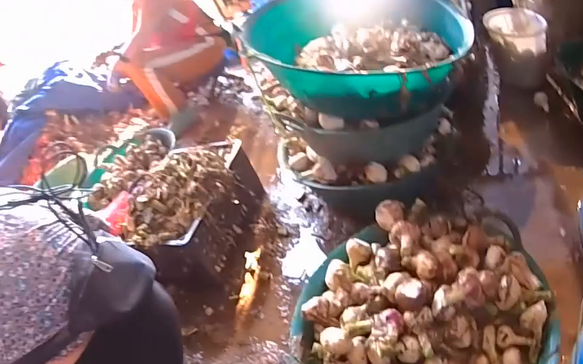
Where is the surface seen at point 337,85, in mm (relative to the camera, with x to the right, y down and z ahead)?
(94, -186, 754)

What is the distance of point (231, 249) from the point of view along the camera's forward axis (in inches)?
44.93

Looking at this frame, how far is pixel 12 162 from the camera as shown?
199.5 centimetres

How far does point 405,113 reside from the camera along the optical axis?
82.4 cm

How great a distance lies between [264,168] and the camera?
1462 mm

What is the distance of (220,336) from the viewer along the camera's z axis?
0.97 meters

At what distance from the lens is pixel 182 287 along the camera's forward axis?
3.681ft

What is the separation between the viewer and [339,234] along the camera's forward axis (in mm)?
1123

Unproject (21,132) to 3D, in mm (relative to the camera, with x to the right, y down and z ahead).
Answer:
(-1615, -380, 2038)

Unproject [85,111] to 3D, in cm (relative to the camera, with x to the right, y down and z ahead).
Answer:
(-125.4, -49.3, 224.7)

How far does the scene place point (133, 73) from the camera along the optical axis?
5.552ft

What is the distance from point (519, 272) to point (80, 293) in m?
0.77

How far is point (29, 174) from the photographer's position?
199.8 cm

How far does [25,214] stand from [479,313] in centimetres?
83.9
